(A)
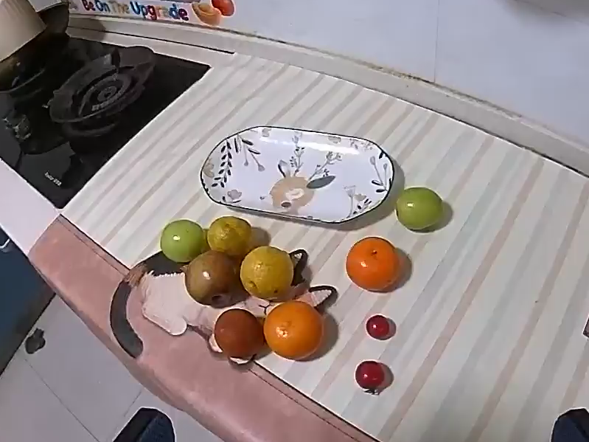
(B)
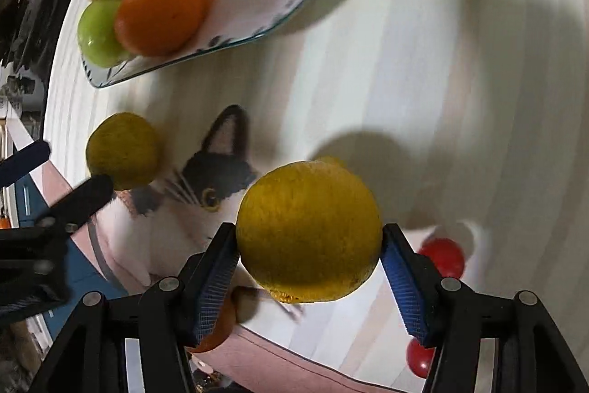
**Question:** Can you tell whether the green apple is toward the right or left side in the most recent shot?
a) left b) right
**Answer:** a

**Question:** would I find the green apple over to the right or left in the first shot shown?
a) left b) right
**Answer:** b

